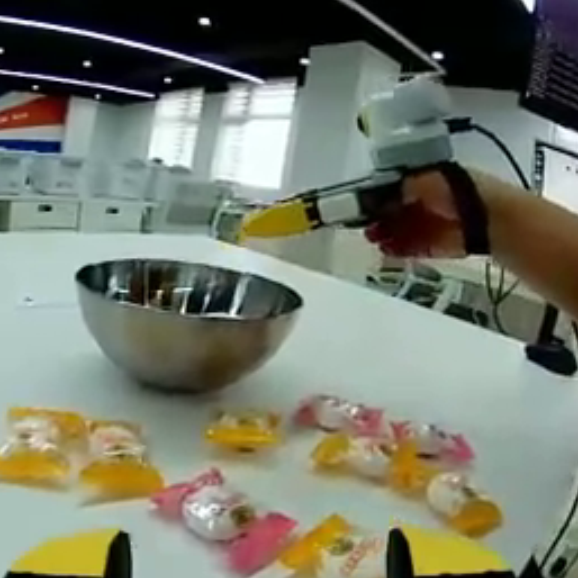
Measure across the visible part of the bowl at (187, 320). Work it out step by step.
Actual span ≈ 16.0 cm
Edge pixels: (83, 320), (287, 333)
Span in pixels = sqrt((287 - 83)^2 + (333 - 320)^2) = 204 px
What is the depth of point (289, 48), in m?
4.824
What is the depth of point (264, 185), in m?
5.825
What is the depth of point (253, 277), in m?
0.485
